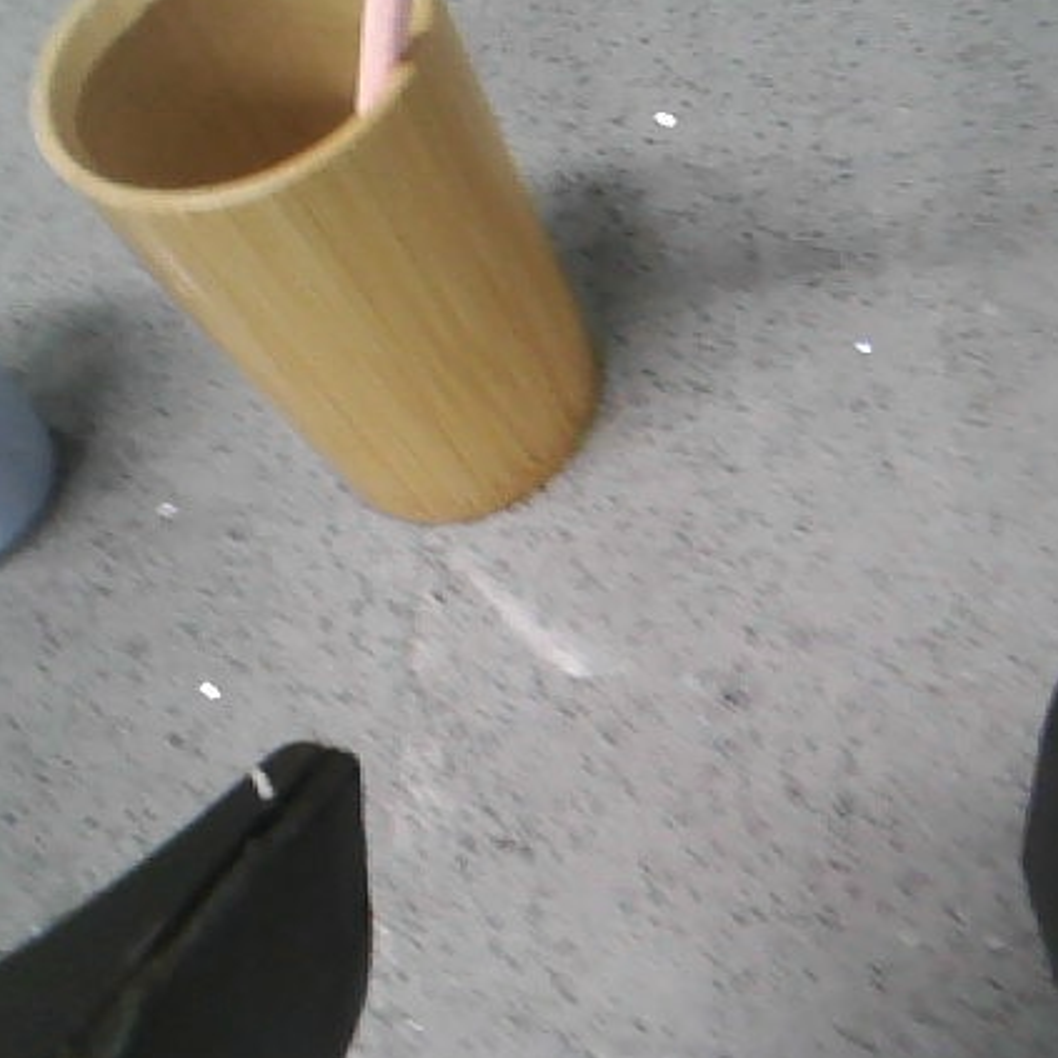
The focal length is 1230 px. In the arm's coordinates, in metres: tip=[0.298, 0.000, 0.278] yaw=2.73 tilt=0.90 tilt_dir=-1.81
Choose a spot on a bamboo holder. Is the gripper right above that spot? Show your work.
Bamboo holder: pixel (363, 256)
Spot straight below the gripper: (866, 1030)
Error right in the image ≈ -0.074 m
Error up in the image ≈ 0.128 m
Image right, in the arm's axes = (cos(yaw), sin(yaw)) = (cos(2.73), sin(2.73)) = (-0.916, 0.400)
Image up, in the arm's axes = (-sin(yaw), cos(yaw)) = (-0.400, -0.916)
Move = error right · image right + error up · image up = -0.074 · (-0.916, 0.400) + 0.128 · (-0.400, -0.916) = (0.017, -0.147) m
Target = tip + move = (0.298, 0.000) + (0.017, -0.147) = (0.315, -0.147) m
Distance to move = √(0.017² + (-0.147)²) = 0.148 m
Lined up (within 0.02 m)? 0.148 ≥ 0.02, so no
